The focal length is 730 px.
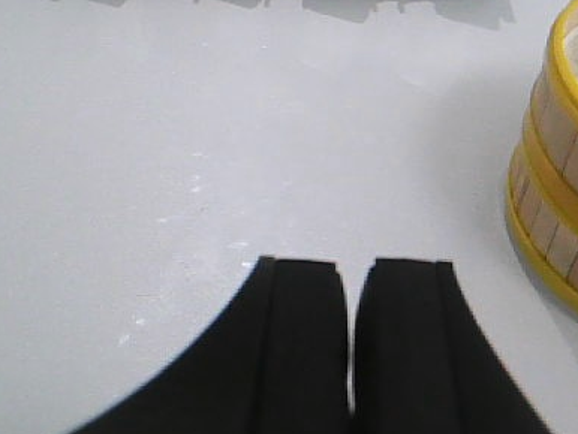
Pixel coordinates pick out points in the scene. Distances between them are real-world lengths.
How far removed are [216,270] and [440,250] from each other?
14.1 cm

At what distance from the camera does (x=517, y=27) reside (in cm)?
62.4

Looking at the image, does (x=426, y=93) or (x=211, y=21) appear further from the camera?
(x=211, y=21)

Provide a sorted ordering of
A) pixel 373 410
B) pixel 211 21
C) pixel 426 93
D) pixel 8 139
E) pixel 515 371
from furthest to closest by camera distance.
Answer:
1. pixel 211 21
2. pixel 426 93
3. pixel 8 139
4. pixel 515 371
5. pixel 373 410

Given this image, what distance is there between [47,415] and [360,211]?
0.216m

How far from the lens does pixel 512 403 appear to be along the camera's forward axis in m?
0.084

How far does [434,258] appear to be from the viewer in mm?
464

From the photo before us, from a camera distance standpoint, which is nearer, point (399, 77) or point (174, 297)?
point (174, 297)

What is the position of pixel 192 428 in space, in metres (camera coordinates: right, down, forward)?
(-0.009, 0.021, 0.076)

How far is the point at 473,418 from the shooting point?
81mm

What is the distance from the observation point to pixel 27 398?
15.96 inches

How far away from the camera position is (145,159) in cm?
51.9

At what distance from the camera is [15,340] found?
42.8 cm

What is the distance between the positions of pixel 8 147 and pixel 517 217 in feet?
1.142

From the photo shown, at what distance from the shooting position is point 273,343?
0.308 feet

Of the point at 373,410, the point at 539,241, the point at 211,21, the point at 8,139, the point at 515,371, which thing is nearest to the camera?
the point at 373,410

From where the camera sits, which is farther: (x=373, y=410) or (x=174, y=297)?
(x=174, y=297)

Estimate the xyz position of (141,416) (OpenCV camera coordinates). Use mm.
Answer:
(-15, 20, 78)

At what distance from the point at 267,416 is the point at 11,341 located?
1.242ft

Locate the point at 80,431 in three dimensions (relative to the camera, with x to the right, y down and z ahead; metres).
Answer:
(-0.020, 0.020, 0.076)

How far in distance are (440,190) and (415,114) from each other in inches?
3.14

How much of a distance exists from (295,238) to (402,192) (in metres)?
0.083

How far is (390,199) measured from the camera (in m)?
0.494
